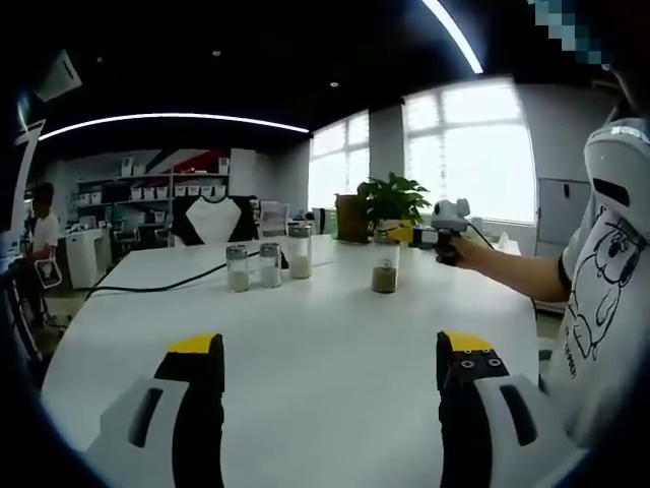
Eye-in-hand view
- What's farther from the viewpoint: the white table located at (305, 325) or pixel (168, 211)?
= pixel (168, 211)
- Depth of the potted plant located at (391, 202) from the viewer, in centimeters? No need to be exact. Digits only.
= 101
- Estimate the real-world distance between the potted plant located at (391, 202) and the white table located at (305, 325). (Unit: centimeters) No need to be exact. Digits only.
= 85
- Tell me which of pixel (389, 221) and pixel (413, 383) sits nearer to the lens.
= pixel (413, 383)
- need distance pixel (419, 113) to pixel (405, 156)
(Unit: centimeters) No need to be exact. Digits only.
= 68
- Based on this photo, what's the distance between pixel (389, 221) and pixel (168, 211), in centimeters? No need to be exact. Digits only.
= 476
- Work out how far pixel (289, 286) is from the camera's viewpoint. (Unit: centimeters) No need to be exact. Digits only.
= 45
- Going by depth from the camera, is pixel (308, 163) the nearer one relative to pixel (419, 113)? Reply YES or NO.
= NO
